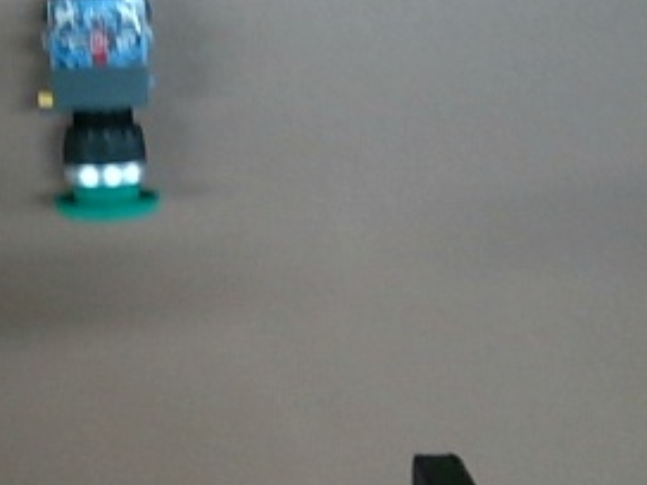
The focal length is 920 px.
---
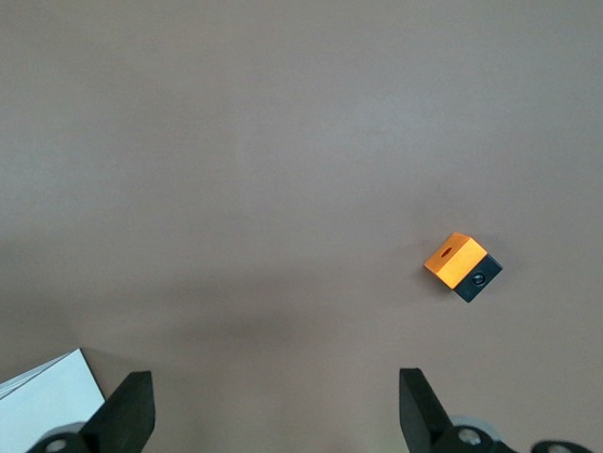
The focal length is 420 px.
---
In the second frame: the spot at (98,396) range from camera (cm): 69
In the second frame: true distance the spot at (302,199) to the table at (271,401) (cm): 34
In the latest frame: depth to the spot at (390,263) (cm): 66
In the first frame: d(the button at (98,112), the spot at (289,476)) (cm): 17
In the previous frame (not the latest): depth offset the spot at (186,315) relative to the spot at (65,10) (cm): 7
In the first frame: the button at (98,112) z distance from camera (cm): 30
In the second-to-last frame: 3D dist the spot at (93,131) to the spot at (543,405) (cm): 21
